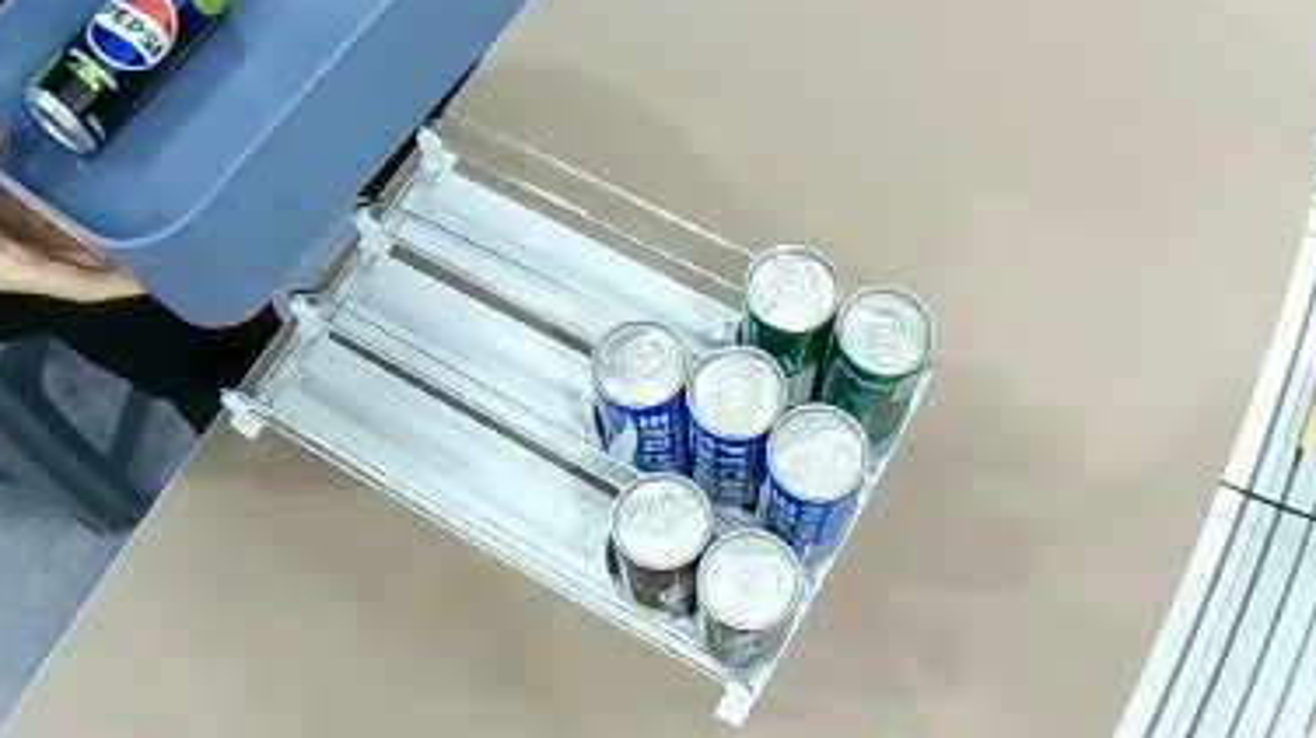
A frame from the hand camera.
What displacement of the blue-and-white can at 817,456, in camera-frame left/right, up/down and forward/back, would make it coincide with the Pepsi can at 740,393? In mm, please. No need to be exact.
left 36 mm, up 31 mm, forward 18 mm
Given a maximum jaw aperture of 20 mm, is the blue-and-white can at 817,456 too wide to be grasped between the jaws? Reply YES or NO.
YES
